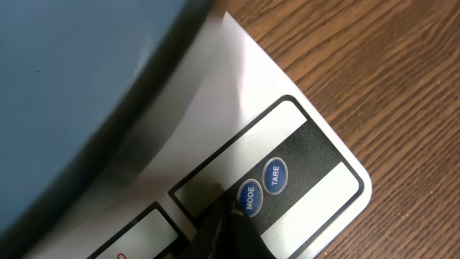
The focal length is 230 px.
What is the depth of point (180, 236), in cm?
9.5
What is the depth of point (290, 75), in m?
0.129
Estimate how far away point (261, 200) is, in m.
0.099
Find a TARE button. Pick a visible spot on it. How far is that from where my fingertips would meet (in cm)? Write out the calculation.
Where the fingertips would meet: pixel (228, 212), depth ≈ 9.5 cm
TARE button: pixel (275, 169), depth ≈ 10.1 cm
Ahead = object depth − fingertip depth = 10.1 − 9.5 = 0.6 cm
Right of the fingertips ≈ 2.0 cm
Down from the fingertips ≈ -1.7 cm
Distance = √(ahead² + right² + down²) = √(0.6² + 2.0² + (-1.7)²) = 2.7 cm
